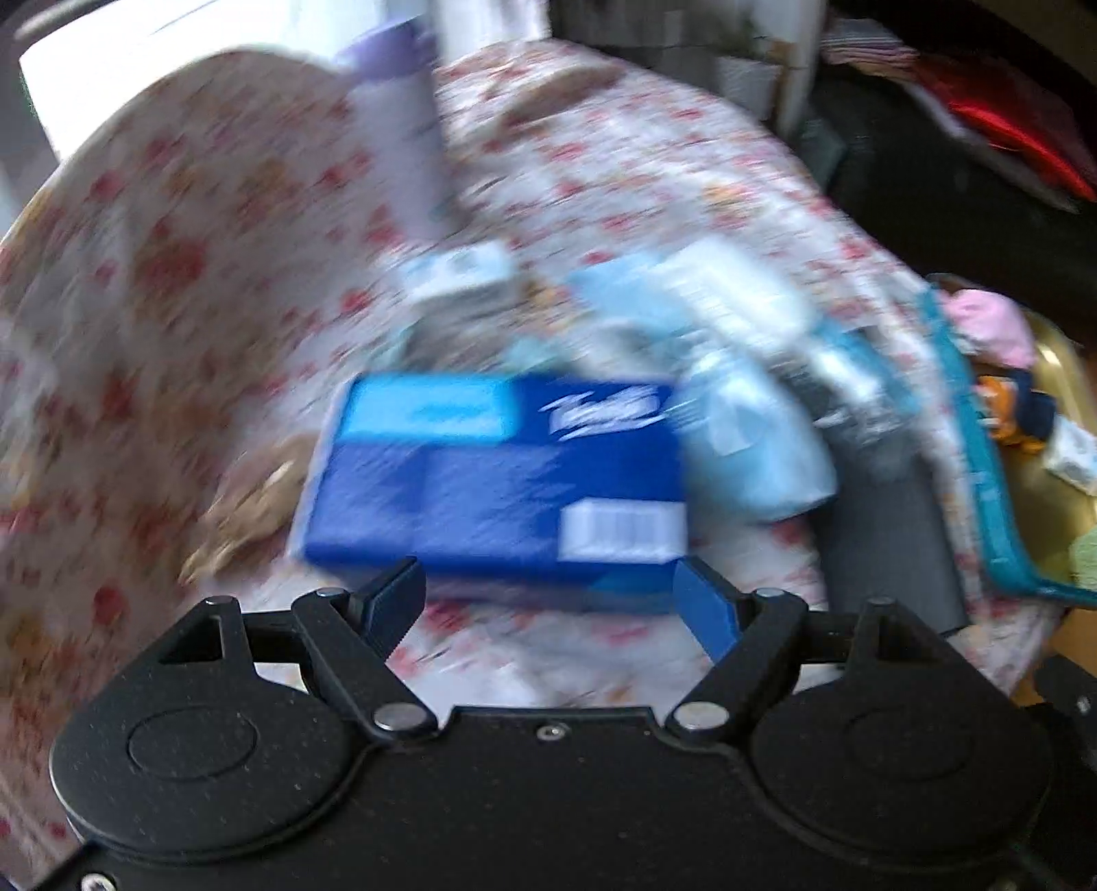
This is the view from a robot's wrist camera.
Prompt: Starting at the floral cloth located at <192, 283> in the picture, would you move down or up to reach the blue tissue pack?
Response: down

Prompt: Can you confirm whether the blue tissue pack is wider than 40 mm? Answer yes or no.
Response: yes

Prompt: The floral cloth located at <192, 283> is the destination. Which way should the blue tissue pack be pushed: left or right?
Response: left

